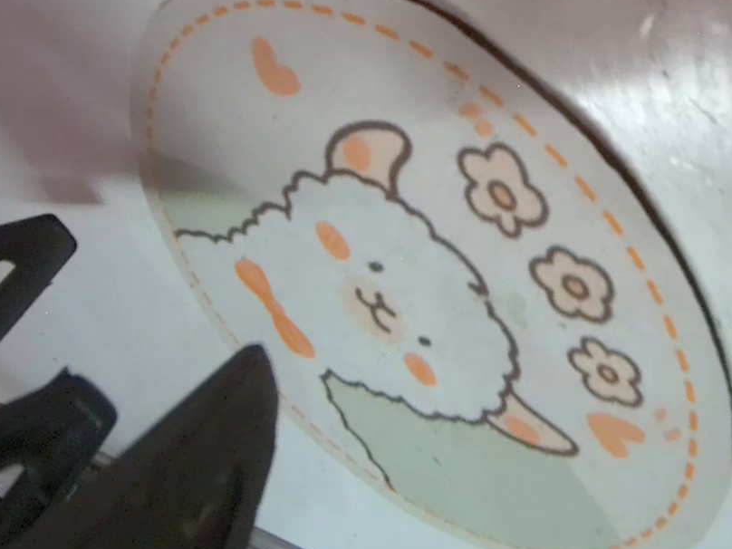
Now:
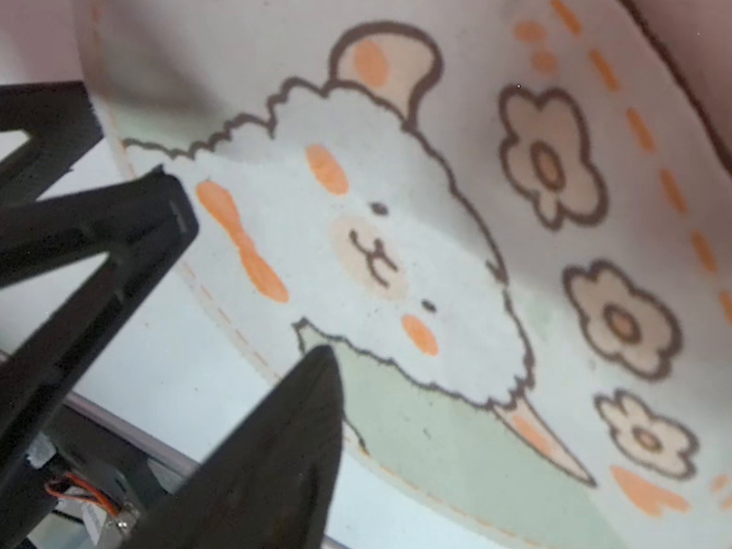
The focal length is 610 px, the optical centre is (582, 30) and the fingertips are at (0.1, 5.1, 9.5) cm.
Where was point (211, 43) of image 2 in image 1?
[238, 150]
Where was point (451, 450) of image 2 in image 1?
[458, 472]
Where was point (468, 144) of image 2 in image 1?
[440, 197]
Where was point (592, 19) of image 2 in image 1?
[508, 95]
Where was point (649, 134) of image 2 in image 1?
[562, 157]
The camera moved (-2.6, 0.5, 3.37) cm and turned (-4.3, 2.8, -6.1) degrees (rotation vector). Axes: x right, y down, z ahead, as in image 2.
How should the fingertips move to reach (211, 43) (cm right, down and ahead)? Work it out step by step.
Match in image 1: (238, 150)
Lens distortion: small, but non-square pixels can throw off triangulation
Depth by eye ≈ 12.6 cm
Right of the camera = (x - centre x) · depth / focal length = (211 - 582) · 12.6 / 610 = -7.7 cm
Down from the camera = (y - centre y) · depth / focal length = (43 - 30) · 12.6 / 610 = 0.3 cm
From the fingertips = (right, down, depth) - fingertips = (-7.7, 0.3, 12.6) - (0.1, 5.1, 9.5) = (-7.8, -4.8, 3.1) cm
Between the fingers? no
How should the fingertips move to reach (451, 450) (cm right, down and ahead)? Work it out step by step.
Match in image 1: (458, 472)
Lens distortion: small
Corrected for the turn = (458, 472) rotated by (4.3, -2.8, 6.1) degrees = (391, 394)
Shift in x = 391 - 451 = -60 px
Pixels from centre = 391 - 582 = -191 px
Depth = (focal length · move right - pixels from centre · move ahead) / shift = (610 · (-2.6) - (-191) · 3.37) / (-60) = (-1586 - (-643.67)) / (-60) = -942.33 / (-60) = 15.7 cm
Right of the camera ≈ -3.4 cm
Down from the camera ≈ 10.1 cm
From the fingertips = (right, down, depth) - fingertips = (-3.4, 10.1, 15.7) - (0.1, 5.1, 9.5) = (-3.5, 5.0, 6.2) cm
Between the fingers? no
